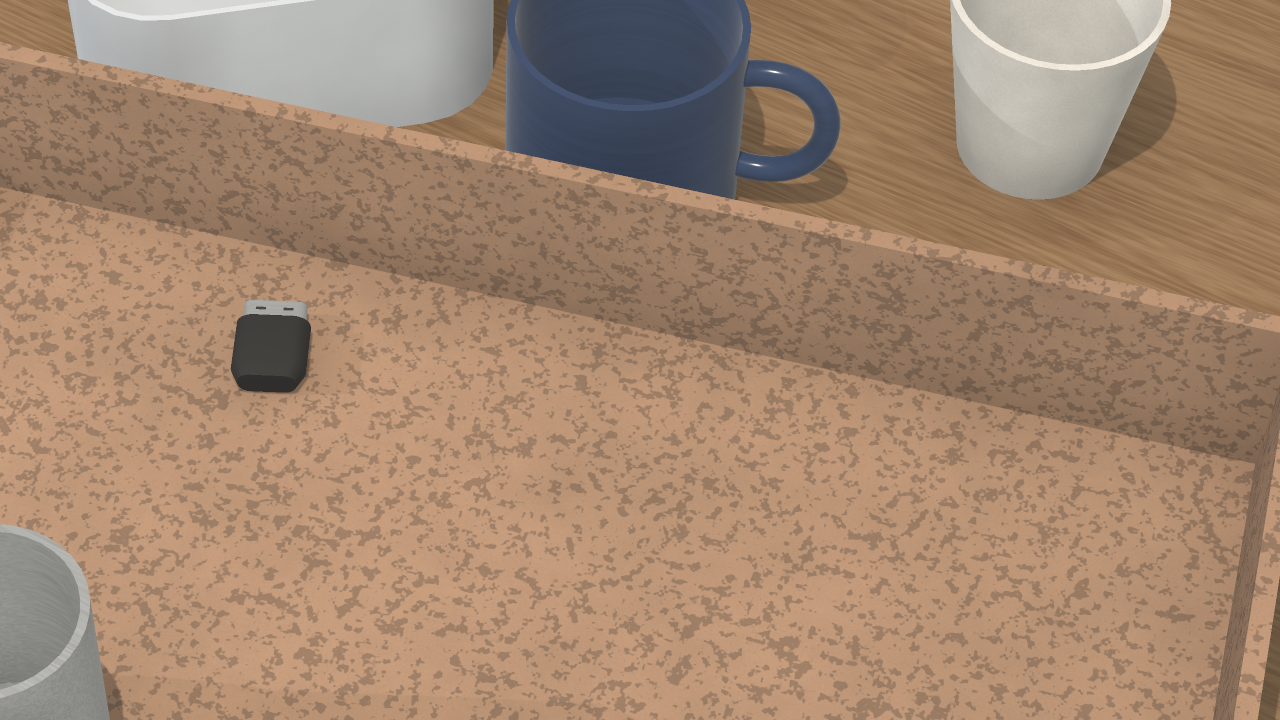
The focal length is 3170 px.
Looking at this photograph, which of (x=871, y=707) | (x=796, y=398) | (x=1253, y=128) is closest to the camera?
(x=871, y=707)

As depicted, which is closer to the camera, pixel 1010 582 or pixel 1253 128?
pixel 1010 582

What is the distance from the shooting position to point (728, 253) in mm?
1129

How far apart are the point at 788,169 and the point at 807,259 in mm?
82

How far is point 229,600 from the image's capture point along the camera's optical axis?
108.8 cm

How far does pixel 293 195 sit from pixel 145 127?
0.059m

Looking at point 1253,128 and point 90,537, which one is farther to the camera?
point 1253,128

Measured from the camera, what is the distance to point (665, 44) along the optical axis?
1.219m

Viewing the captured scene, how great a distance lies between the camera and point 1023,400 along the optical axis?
114.9 centimetres

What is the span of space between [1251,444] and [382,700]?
1.065ft

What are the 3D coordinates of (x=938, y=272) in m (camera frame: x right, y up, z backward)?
(0.104, 0.031, -1.109)

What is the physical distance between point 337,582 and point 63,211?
0.203m

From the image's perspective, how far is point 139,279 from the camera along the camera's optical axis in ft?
3.865

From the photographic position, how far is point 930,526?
3.674 ft

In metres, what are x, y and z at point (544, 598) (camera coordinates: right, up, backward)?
(-0.033, -0.082, -1.094)

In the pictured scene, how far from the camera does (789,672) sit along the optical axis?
107.8cm

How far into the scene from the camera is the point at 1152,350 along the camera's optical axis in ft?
3.646

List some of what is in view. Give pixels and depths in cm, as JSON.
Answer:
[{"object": "cup", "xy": [1041, 104], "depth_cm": 117.3}, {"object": "plug", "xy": [271, 346], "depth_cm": 114.5}]
